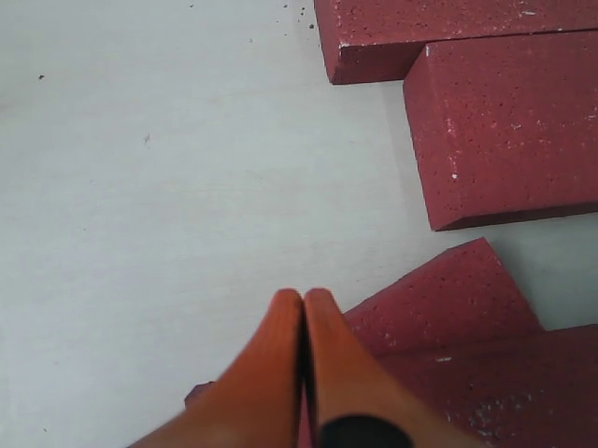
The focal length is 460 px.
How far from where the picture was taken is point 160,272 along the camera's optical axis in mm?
291

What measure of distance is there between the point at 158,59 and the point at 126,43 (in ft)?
0.083

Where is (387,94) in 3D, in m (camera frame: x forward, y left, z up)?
(0.343, -0.067, 0.081)

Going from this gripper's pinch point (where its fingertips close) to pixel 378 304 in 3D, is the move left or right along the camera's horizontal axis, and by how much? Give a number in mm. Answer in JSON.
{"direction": "right", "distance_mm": 42}

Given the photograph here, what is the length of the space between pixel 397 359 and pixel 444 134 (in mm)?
140

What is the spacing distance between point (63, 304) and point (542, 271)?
312mm

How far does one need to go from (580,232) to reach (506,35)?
0.147m

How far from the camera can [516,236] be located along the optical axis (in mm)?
322

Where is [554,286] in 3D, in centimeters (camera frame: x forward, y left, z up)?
(31.6, -17.5, -5.6)

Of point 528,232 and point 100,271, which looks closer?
point 100,271

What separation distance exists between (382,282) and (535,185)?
0.111 metres

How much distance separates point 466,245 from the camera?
0.267 metres

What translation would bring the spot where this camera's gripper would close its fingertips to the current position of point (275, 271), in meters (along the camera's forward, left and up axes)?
(0.179, 0.016, -0.012)

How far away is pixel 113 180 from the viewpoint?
0.996 feet

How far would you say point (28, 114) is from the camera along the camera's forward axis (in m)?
0.309

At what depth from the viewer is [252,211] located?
30.8cm

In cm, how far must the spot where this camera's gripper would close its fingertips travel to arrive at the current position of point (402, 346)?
14.2

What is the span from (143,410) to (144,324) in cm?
4.8

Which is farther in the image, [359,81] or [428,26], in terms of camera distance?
[359,81]

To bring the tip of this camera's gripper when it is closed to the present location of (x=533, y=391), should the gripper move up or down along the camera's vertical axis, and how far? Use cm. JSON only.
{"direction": "down", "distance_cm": 5.0}

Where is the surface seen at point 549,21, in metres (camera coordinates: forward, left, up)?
(0.315, -0.171, 0.124)

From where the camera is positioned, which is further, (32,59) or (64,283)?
(32,59)

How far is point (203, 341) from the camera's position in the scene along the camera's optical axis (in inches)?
11.15

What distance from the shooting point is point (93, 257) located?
0.950 ft

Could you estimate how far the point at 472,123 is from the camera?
0.944ft
